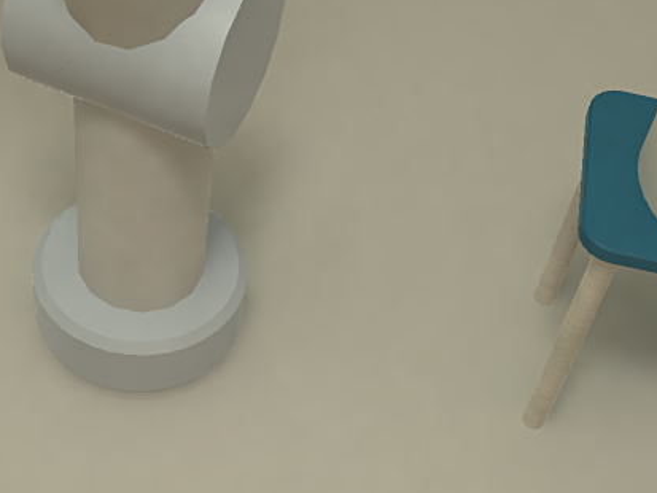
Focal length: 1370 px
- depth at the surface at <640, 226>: 50.9 cm
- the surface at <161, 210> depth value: 52.5 cm
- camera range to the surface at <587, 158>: 52.9 cm
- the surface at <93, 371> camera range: 57.8 cm
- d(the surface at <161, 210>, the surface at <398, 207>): 17.9 cm
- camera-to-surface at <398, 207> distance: 67.4 cm
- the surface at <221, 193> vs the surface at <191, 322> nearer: The surface at <191, 322>
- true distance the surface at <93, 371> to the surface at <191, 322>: 4.7 cm
